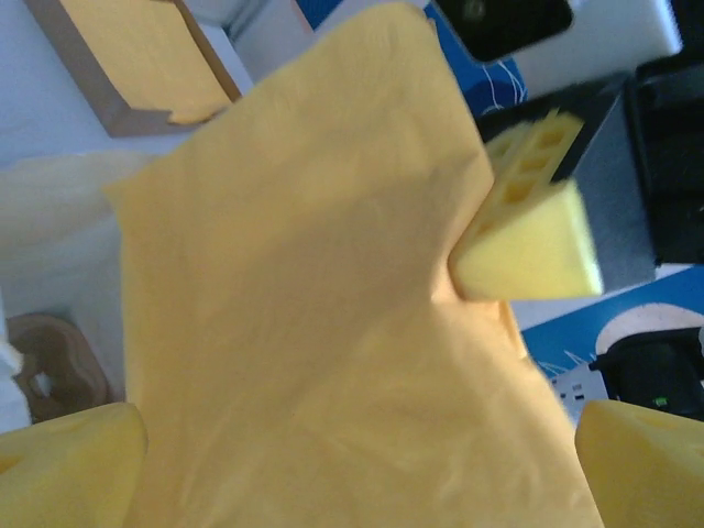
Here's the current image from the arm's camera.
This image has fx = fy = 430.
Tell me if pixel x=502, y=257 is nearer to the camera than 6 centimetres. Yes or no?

No

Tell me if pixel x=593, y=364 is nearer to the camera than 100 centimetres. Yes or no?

Yes

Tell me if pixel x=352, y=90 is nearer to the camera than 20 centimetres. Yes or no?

Yes

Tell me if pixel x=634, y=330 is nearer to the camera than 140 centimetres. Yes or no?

Yes

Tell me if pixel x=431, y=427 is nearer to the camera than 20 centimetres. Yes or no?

Yes

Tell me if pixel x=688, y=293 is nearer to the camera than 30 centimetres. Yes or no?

No

